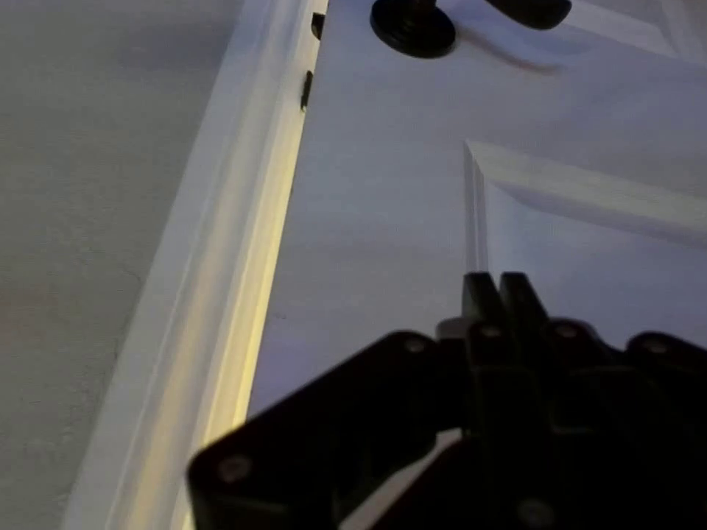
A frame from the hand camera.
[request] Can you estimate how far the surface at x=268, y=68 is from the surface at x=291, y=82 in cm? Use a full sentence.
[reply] The segment joining the surface at x=291, y=82 and the surface at x=268, y=68 has a length of 2.0 cm.
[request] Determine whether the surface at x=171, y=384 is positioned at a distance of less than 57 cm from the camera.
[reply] Yes.
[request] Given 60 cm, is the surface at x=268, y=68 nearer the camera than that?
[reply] Yes.
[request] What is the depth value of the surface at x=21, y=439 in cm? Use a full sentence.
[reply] The z-distance from the camera to the surface at x=21, y=439 is 28.6 cm.
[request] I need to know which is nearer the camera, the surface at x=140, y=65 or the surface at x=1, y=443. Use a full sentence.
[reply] From the camera's viewpoint, the closer of the surface at x=140, y=65 and the surface at x=1, y=443 is the surface at x=1, y=443.
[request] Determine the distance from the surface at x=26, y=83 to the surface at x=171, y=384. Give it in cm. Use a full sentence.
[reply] Taking depth into account, the surface at x=26, y=83 and the surface at x=171, y=384 are 27.5 cm apart.
